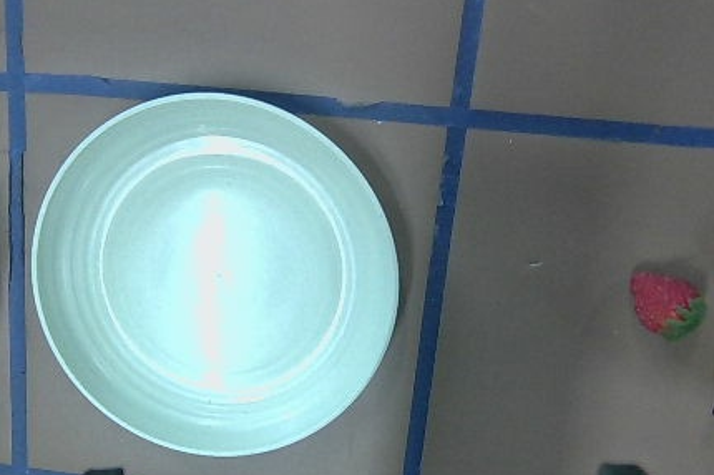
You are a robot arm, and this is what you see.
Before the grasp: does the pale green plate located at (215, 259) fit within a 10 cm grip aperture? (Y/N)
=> N.
